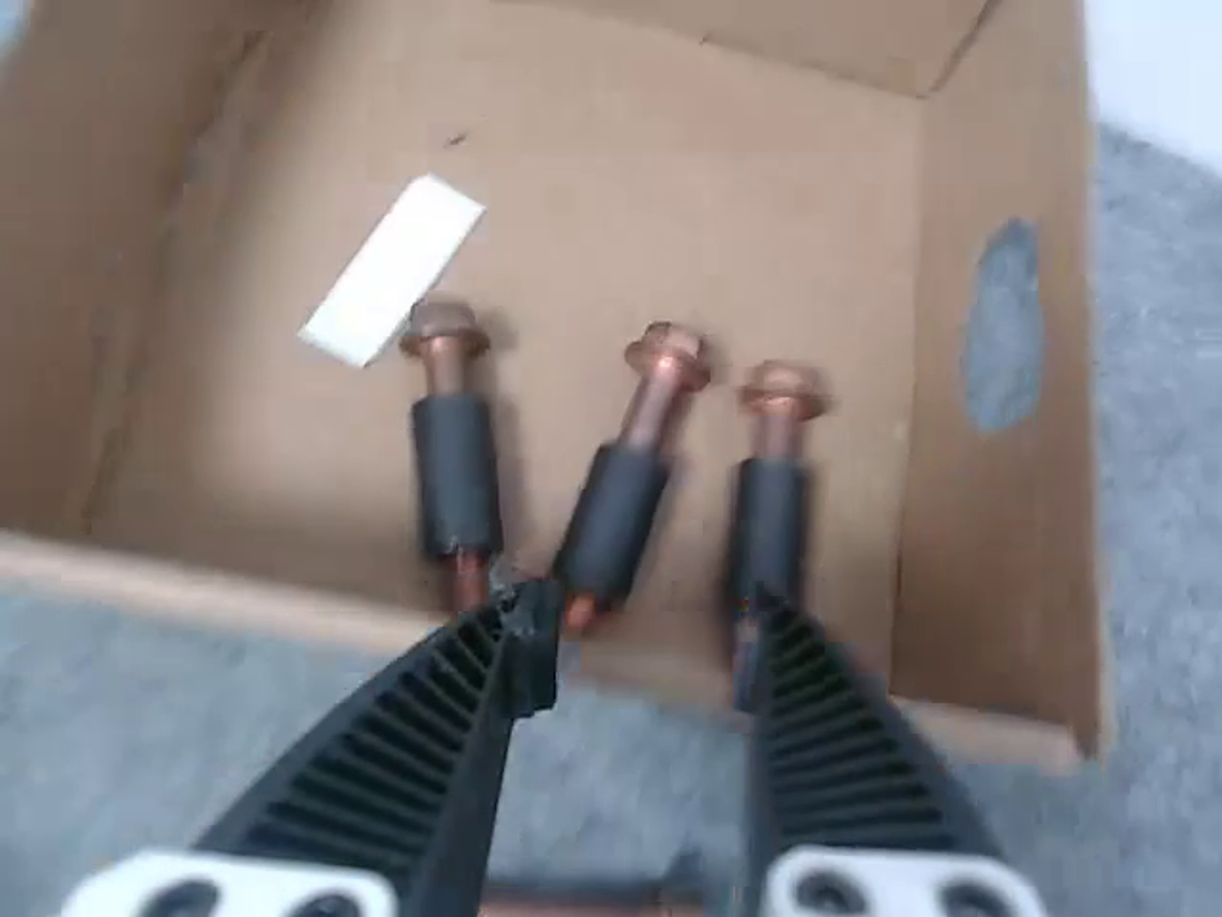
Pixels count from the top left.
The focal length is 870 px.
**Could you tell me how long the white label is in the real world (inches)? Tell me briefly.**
End to end, the white label spans about 2.1 in.

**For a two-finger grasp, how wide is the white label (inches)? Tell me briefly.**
The white label is approximately 0.8 in in width.

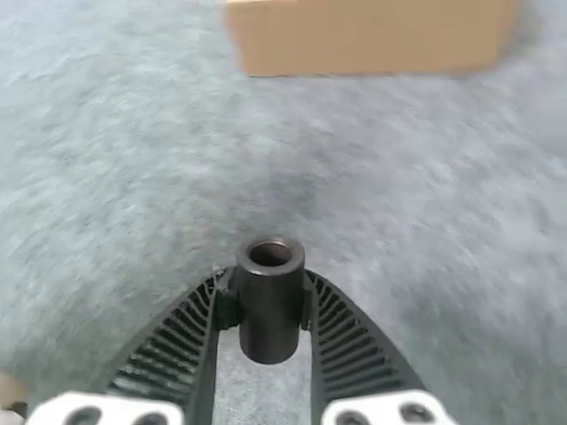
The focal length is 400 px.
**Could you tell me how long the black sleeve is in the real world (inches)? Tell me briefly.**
End to end, the black sleeve spans about 1.6 in.

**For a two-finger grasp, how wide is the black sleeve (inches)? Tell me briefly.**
The black sleeve is approximately 0.8 in in width.

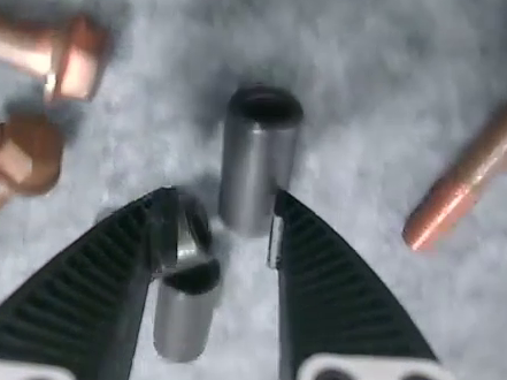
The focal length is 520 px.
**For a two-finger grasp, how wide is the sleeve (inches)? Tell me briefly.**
The sleeve is approximately 0.7 in in width.

